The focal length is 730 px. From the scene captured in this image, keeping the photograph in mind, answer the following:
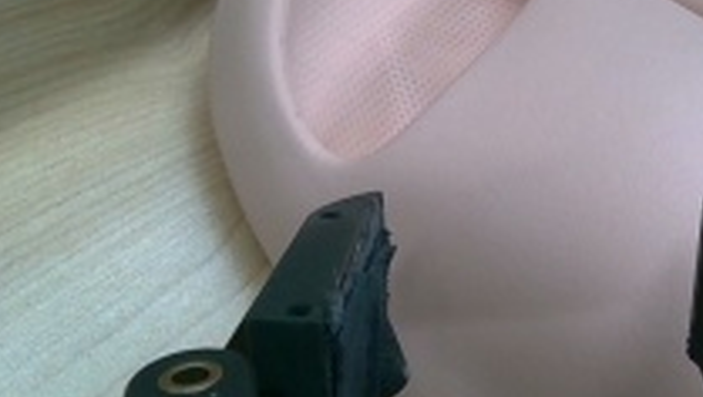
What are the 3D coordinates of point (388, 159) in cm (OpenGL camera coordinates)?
(0.8, 0.7, -14.2)

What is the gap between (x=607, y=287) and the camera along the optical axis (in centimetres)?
12.5

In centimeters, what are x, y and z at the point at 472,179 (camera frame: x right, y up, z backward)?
(2.3, 0.3, -13.6)

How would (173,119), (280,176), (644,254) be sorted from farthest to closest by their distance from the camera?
(173,119)
(280,176)
(644,254)

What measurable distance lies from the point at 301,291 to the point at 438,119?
0.07 meters

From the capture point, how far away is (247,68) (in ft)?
0.52

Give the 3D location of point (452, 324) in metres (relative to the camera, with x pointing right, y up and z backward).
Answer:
(0.020, -0.024, -0.140)

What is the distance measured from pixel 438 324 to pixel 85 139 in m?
0.09

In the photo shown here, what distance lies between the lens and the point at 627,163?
0.13 m

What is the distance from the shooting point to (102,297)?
0.525 feet

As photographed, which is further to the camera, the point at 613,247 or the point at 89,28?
the point at 89,28

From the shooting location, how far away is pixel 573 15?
0.483 feet

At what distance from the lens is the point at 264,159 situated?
0.16 metres

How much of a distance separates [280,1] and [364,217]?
0.238ft

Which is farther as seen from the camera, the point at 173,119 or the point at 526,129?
the point at 173,119

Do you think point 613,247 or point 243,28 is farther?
point 243,28

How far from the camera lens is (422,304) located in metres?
0.14

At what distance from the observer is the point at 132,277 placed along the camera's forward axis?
16.3 centimetres

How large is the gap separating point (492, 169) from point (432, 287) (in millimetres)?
25

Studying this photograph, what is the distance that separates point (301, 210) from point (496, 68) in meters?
0.05

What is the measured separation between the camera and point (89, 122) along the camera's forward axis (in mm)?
176

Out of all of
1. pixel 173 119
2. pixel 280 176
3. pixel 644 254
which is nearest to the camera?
pixel 644 254

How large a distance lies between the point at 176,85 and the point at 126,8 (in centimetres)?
2.4
